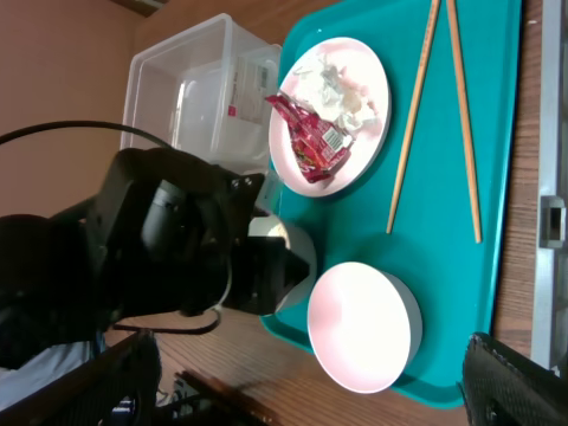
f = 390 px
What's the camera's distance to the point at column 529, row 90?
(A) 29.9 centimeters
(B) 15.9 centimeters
A

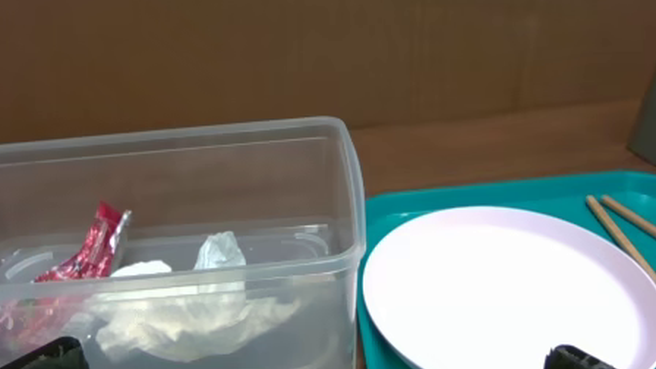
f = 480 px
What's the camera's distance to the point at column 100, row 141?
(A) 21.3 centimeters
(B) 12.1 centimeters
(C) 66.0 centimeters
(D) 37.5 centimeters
D

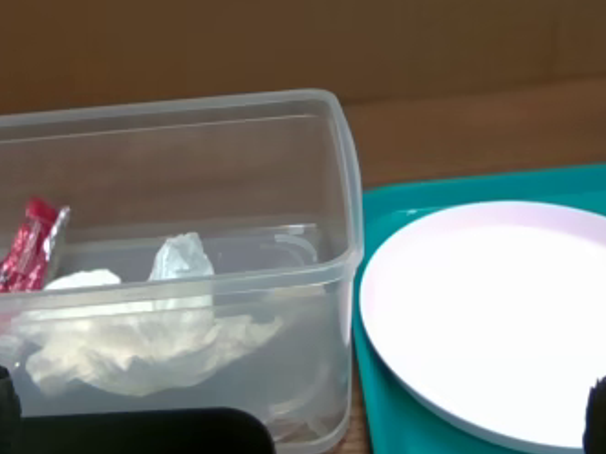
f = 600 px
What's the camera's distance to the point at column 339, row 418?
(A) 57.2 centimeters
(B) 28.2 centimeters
B

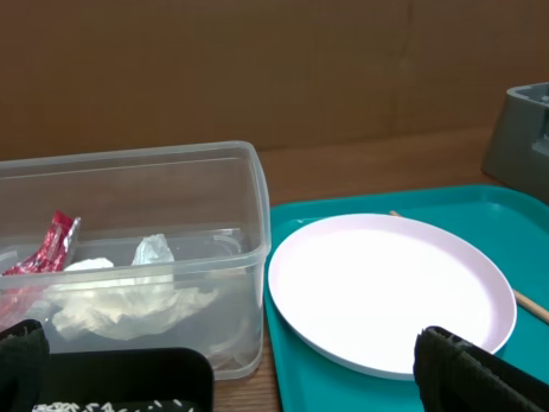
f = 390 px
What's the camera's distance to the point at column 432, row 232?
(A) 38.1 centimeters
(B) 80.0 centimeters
A

